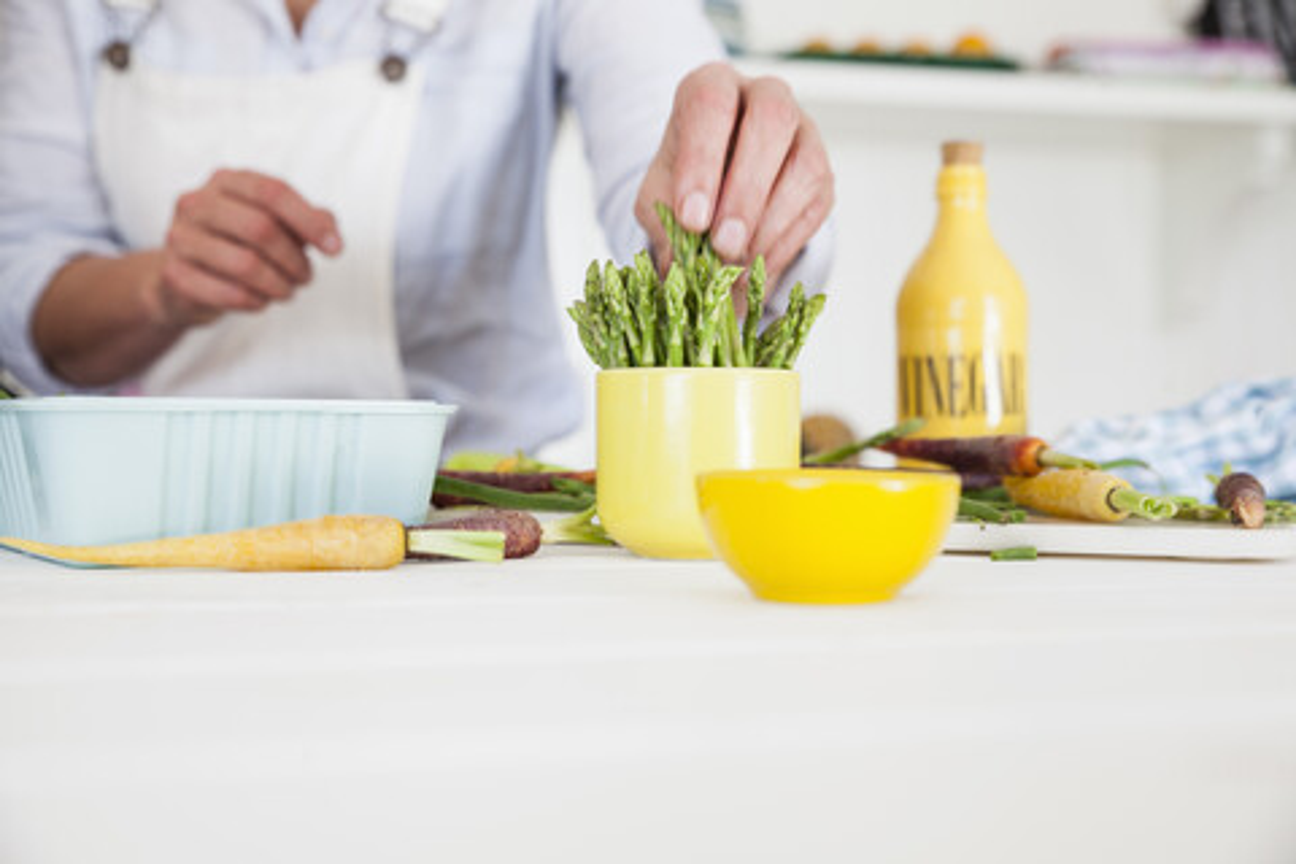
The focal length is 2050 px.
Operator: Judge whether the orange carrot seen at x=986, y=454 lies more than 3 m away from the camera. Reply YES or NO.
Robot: NO.
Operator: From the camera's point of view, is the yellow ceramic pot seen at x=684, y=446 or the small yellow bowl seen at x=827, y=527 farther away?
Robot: The yellow ceramic pot.
